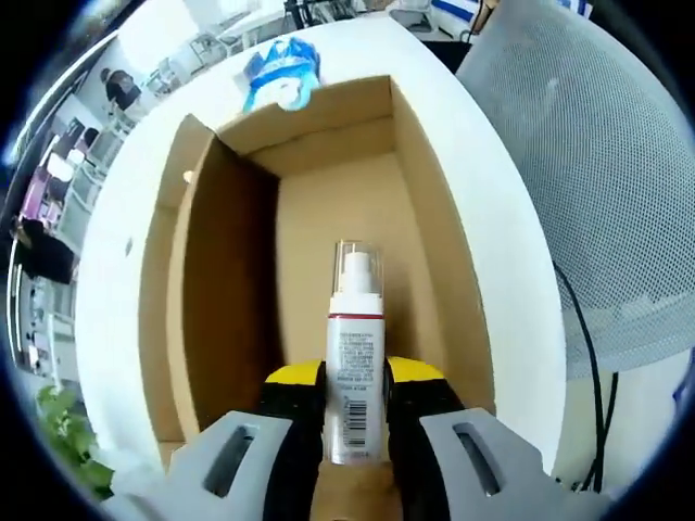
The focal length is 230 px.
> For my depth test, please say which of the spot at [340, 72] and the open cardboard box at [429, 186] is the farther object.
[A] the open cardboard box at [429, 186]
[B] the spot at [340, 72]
[B]
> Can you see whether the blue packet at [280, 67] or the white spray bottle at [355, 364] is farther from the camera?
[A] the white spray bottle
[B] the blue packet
[B]
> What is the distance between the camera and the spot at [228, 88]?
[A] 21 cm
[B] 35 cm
[B]
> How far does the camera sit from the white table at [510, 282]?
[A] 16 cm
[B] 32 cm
[A]
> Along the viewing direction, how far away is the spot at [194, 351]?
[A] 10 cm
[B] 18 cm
[A]
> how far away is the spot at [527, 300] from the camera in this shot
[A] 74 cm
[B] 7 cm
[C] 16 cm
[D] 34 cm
[C]
